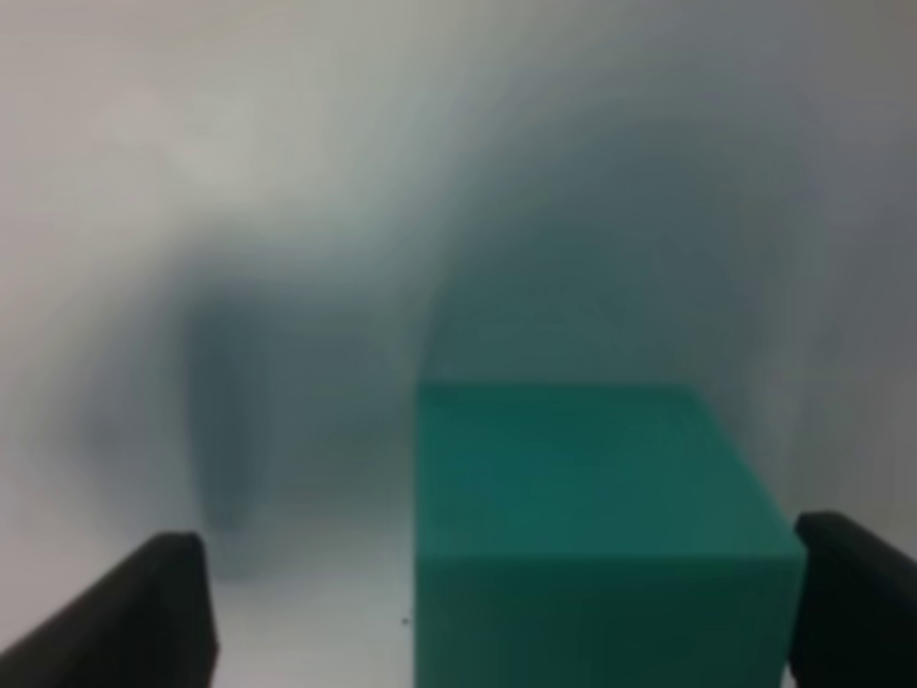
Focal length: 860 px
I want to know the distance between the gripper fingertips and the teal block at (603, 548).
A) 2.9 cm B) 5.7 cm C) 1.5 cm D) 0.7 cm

A) 2.9 cm

